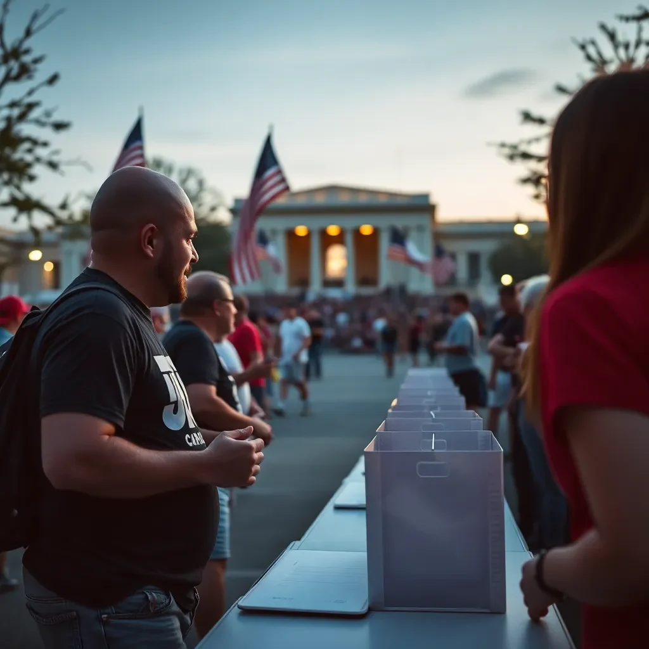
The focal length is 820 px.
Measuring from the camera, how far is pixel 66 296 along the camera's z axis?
1.94 meters

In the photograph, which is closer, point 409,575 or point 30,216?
point 409,575

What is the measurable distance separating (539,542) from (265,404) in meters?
7.76

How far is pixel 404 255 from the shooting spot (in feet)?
111

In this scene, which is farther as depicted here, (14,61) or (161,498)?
(14,61)

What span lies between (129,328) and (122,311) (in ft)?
0.15

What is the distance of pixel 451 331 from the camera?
10.6m

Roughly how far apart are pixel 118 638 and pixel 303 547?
33.8 inches

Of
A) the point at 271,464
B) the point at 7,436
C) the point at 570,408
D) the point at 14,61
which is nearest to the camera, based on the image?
the point at 570,408

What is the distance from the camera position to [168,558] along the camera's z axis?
203 cm

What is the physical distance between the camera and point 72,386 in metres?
1.80

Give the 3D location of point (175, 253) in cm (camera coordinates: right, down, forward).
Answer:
(-39, -19, 215)

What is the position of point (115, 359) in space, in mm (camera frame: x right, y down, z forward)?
(-478, 80, 1863)

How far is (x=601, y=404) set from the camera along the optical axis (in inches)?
47.3

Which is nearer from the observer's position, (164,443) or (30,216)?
(164,443)

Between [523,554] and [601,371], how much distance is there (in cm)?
147

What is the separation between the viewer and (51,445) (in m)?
1.79

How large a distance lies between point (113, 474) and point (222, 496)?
7.43ft

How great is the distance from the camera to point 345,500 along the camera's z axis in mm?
3369

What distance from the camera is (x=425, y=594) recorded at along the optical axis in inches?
79.0

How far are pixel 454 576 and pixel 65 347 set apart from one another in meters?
1.06

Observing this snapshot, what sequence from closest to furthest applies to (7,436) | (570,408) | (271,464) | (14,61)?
(570,408) → (7,436) → (271,464) → (14,61)

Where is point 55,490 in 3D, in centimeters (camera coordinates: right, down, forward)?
(-64, 39, 194)
